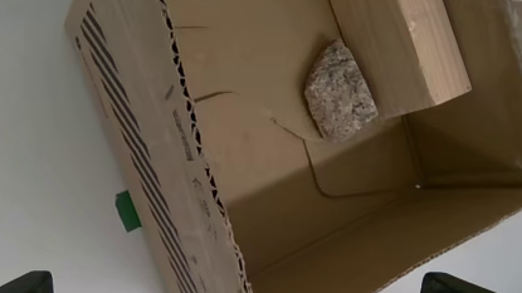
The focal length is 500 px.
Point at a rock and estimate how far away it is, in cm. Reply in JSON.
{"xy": [337, 93], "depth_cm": 34.0}
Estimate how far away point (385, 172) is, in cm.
38.7
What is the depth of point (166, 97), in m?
0.181
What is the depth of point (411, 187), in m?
0.399
